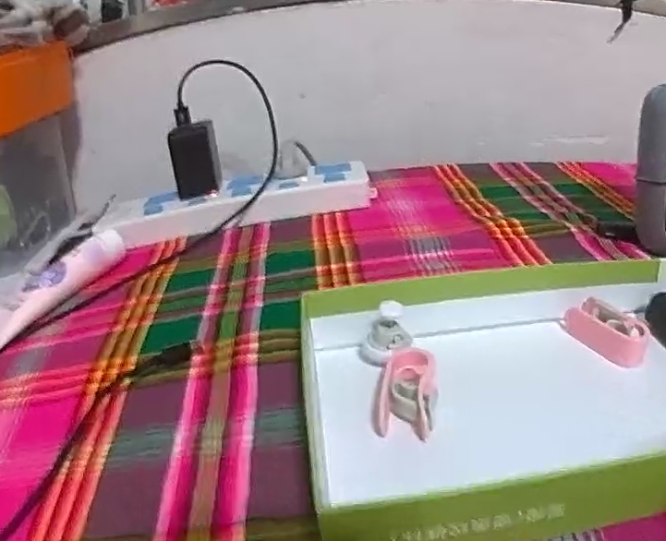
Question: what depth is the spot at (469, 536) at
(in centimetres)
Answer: It's about 16.5 cm away.

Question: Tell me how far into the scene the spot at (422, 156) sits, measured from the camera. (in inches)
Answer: Roughly 26.8 in.

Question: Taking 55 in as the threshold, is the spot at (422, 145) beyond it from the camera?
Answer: No.

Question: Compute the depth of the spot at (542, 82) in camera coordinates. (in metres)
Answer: Roughly 0.646 m from the viewpoint.

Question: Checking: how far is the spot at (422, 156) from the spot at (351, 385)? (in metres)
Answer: Just about 0.468 m.

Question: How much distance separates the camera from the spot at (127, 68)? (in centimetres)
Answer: Roughly 62.6 cm from the viewpoint.

